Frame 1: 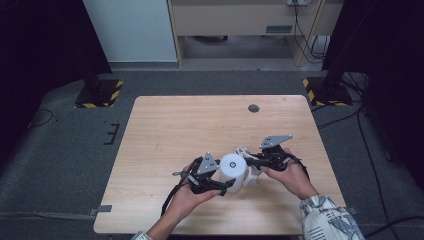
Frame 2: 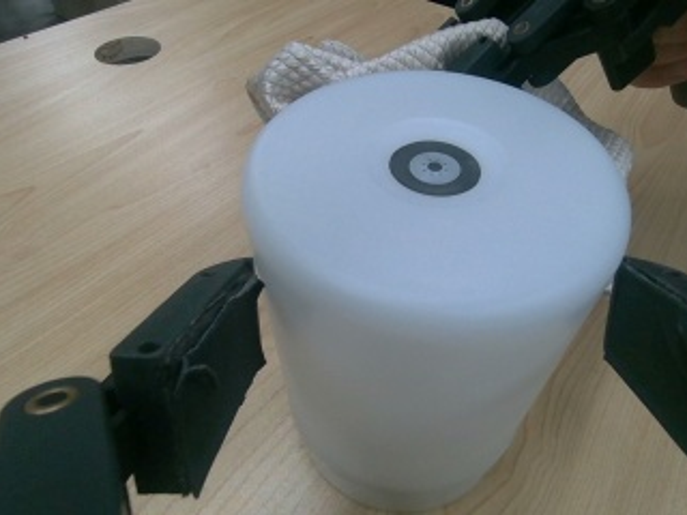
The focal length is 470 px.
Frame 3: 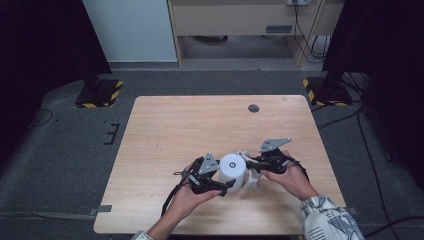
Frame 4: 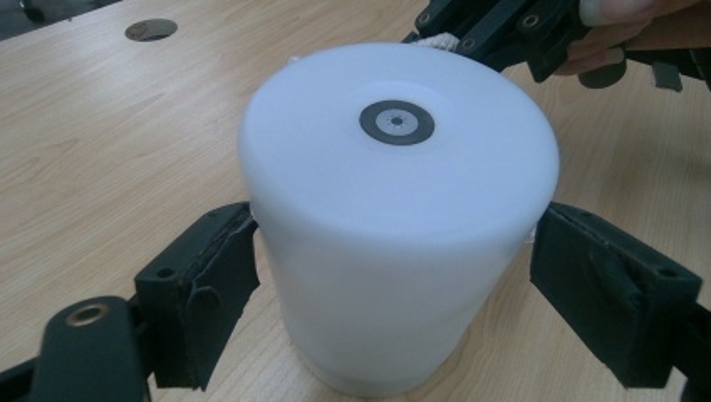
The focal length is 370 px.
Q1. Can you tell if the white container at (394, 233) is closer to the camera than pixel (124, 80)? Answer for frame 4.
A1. yes

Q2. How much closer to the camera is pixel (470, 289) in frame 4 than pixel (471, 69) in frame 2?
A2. 62 millimetres

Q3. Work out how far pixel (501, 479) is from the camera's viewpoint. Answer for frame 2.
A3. 167 millimetres

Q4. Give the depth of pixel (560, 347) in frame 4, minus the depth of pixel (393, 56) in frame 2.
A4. 35 millimetres

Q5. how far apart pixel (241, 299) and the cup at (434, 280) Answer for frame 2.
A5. 37 millimetres

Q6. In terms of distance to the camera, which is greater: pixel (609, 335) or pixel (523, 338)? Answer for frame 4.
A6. pixel (523, 338)

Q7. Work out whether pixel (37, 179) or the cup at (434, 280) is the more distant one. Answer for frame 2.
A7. pixel (37, 179)

